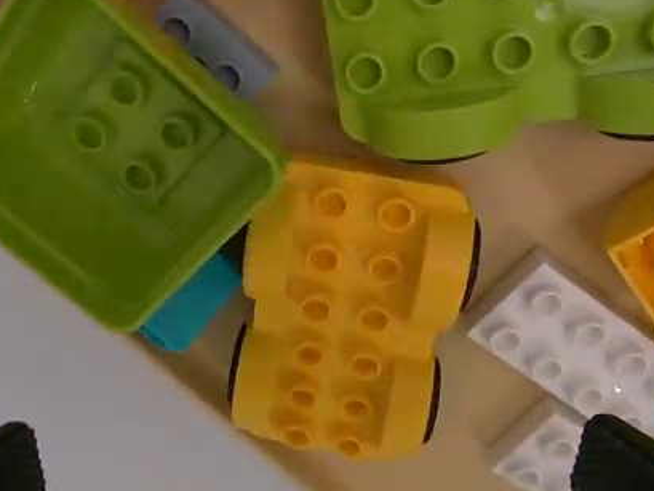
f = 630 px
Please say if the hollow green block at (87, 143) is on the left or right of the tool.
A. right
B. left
B
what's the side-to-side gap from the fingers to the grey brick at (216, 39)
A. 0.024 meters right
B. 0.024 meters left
B
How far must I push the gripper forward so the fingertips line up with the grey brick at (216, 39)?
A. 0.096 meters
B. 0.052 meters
A
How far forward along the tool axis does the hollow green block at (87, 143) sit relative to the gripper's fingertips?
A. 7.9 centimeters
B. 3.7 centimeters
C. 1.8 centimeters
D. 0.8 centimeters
A
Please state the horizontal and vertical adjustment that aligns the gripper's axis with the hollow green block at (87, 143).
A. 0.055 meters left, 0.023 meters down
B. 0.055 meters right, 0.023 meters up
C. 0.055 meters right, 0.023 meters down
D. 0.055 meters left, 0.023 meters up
D
